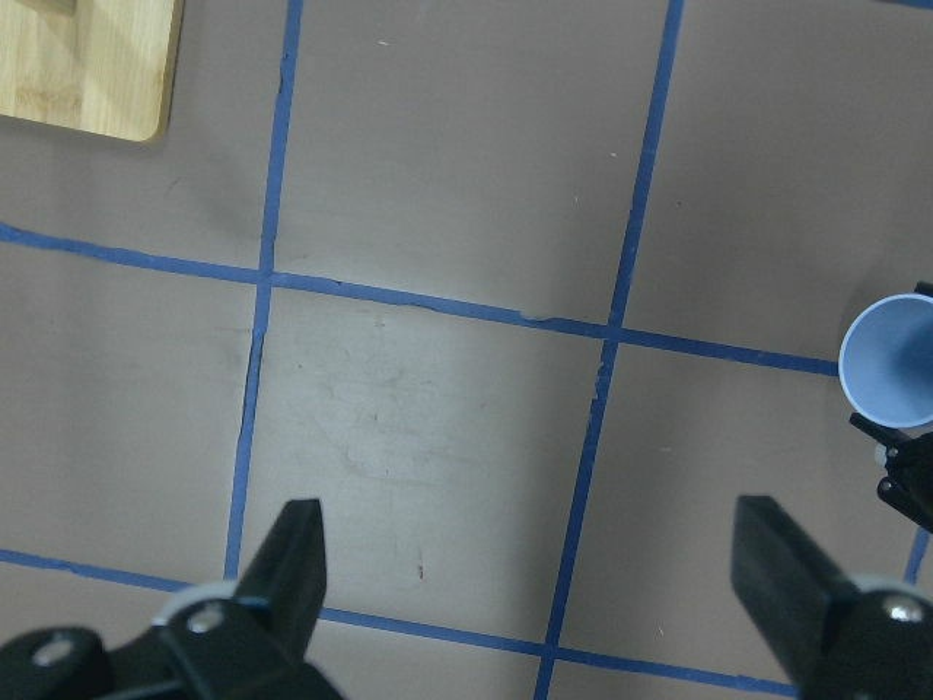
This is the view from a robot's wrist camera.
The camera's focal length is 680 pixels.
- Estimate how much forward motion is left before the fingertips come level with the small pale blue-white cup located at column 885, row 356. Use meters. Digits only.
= 0.293
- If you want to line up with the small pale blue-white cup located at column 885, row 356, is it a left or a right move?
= right
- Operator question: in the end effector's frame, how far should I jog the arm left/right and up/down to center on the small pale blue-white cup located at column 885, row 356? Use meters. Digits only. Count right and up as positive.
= (0.249, -0.027)
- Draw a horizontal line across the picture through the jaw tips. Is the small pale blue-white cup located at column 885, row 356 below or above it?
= above
